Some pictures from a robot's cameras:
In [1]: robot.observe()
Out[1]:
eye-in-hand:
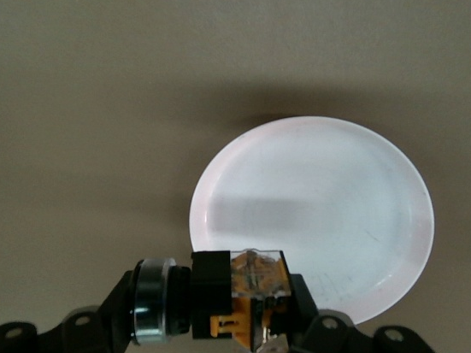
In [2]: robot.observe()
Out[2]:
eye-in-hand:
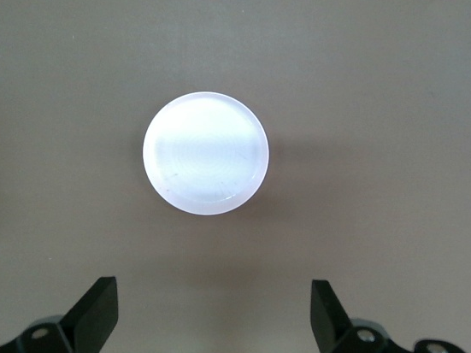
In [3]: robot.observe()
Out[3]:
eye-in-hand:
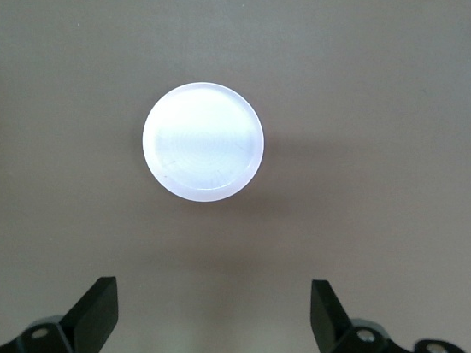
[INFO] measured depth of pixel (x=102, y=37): 481 millimetres
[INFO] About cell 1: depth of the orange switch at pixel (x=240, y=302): 127 millimetres
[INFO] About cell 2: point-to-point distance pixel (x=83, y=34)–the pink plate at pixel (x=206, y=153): 242 millimetres
